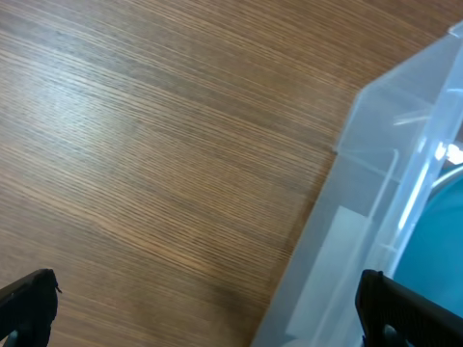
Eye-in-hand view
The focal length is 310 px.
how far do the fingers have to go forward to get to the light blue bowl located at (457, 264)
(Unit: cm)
13.4
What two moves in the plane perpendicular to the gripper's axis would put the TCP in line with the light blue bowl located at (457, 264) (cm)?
right by 21.3, down by 11.4
